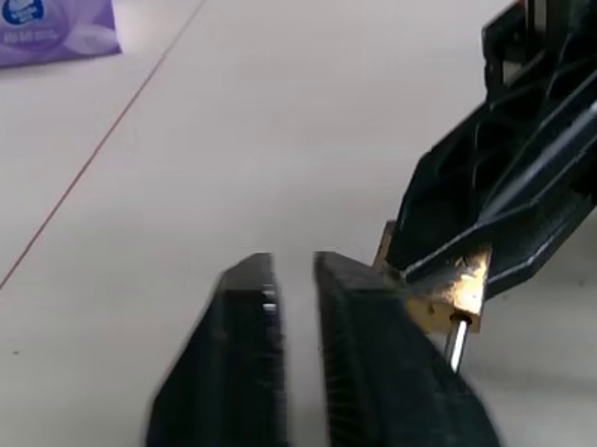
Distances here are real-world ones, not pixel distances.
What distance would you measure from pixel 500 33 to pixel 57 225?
21.0 cm

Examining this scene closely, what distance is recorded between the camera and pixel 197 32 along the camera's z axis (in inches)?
17.33

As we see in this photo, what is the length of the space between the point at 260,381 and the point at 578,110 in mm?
101

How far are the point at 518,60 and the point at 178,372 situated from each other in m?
0.129

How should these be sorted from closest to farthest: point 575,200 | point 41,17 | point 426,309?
1. point 426,309
2. point 575,200
3. point 41,17

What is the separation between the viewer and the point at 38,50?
385 mm

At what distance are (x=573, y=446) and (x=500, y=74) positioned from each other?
0.409ft

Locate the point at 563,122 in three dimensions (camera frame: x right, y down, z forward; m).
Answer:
(0.055, -0.021, 0.129)

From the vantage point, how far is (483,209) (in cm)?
11.3

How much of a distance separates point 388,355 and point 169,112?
1.022 ft

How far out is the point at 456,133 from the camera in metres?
0.133

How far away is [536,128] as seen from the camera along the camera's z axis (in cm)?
12.4

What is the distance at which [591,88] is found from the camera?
0.439 feet

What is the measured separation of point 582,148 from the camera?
0.425ft

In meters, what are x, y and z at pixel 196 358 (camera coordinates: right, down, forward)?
(-0.012, 0.016, 0.070)

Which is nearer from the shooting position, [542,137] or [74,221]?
[542,137]

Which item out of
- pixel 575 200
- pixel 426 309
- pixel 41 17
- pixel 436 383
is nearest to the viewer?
pixel 436 383

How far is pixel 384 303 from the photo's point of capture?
3.06 inches

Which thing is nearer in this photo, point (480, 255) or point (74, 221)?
point (480, 255)

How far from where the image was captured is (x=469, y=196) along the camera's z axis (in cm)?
11.7

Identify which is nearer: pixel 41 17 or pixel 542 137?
pixel 542 137

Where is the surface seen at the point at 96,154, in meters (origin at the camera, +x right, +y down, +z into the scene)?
(-0.112, -0.038, 0.321)

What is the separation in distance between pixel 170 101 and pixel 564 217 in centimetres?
27.7
